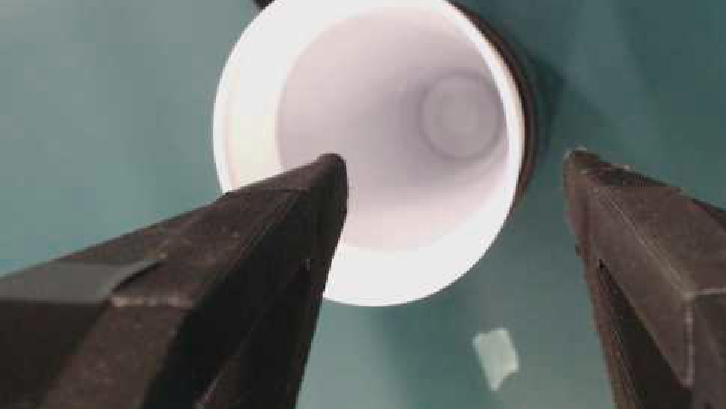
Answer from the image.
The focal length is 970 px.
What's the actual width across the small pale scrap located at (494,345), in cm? Looks like 1.3cm.
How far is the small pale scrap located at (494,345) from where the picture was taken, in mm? Maybe 326mm.
